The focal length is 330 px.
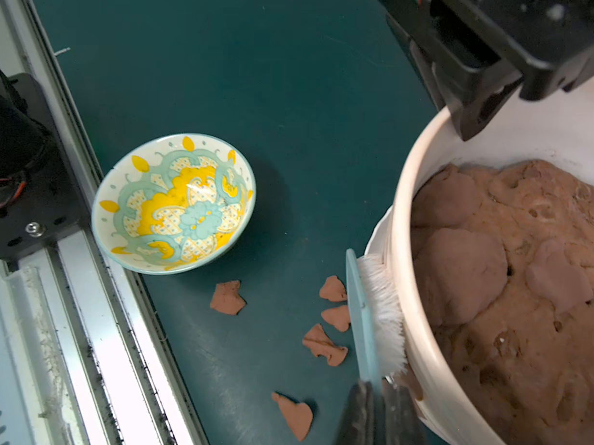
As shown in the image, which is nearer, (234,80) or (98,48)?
(234,80)

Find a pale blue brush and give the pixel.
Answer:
[363, 319]

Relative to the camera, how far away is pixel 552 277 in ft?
0.563

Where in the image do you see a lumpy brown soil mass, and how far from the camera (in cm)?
(552, 313), 16.8 cm

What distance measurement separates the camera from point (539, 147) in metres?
0.203

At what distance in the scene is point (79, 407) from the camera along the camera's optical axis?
30.1 cm

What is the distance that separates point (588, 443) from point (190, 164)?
1.188 feet

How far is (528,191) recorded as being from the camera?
198mm

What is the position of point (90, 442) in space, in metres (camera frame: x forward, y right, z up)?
(0.288, -0.150, -0.156)

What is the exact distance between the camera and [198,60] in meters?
0.453

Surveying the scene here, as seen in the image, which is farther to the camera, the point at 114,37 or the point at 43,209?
the point at 114,37

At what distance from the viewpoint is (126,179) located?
1.095 feet

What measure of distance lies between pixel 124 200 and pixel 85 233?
0.066 metres

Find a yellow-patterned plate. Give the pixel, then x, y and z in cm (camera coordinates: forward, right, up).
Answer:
[174, 203], at (35.9, -11.5, 1.8)

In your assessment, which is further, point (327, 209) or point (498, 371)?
point (327, 209)

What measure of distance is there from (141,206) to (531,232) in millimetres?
332

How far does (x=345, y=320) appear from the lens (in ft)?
0.962

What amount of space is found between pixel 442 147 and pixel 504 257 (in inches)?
2.97

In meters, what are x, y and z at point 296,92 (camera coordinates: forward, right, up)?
(0.415, 0.004, 0.151)

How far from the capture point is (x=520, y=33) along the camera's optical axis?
0.087 m
